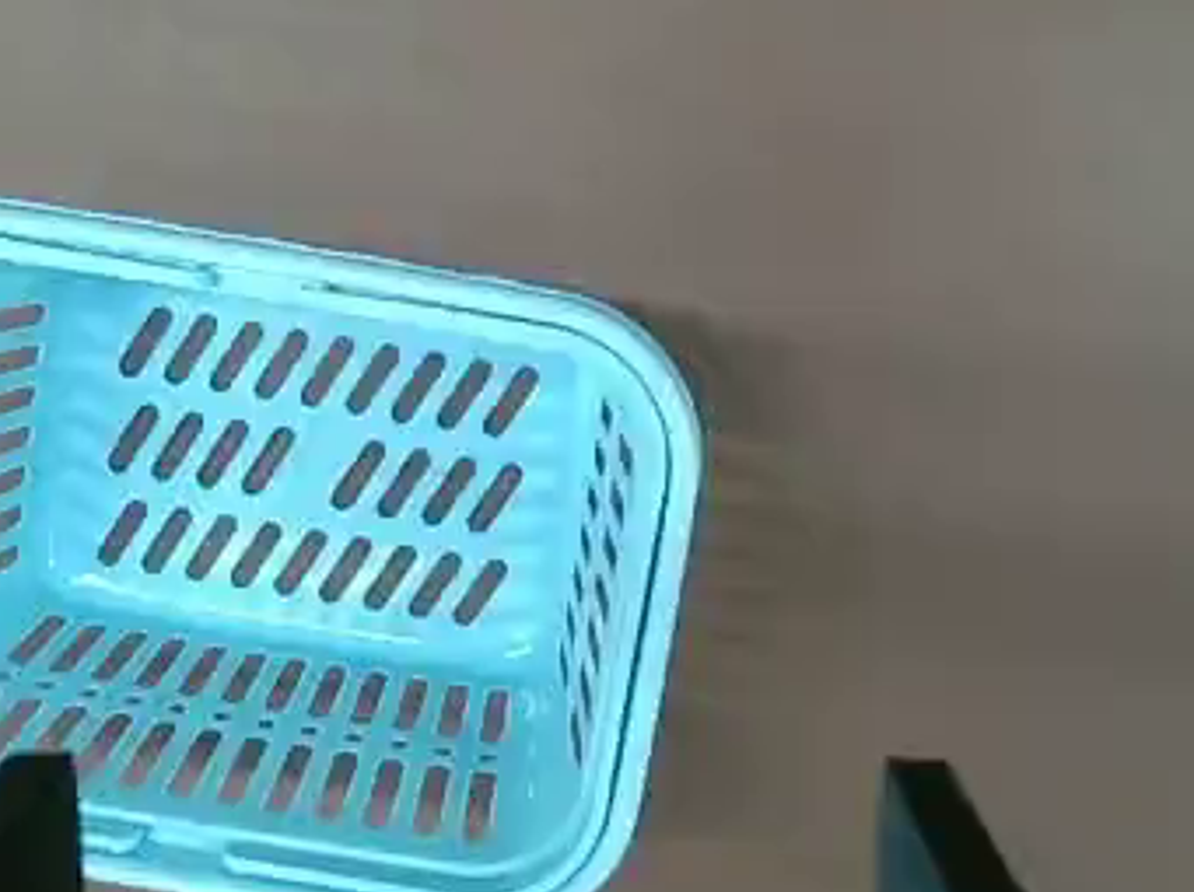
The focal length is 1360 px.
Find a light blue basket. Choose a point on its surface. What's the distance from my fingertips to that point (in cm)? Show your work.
Where the fingertips would meet: at (487, 781), depth ≈ 15.6 cm
Light blue basket: at (292, 533), depth ≈ 65.1 cm
Ahead = object depth − fingertip depth = 65.1 − 15.6 = 49.5 cm
Right of the fingertips ≈ -11.9 cm
Down from the fingertips ≈ 4.1 cm
Straight-line distance = √(ahead² + right² + down²) = √(49.5² + (-11.9)² + 4.1²) = 51.1 cm
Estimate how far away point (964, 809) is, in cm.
12.4
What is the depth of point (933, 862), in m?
0.116
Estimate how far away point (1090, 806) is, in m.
0.659
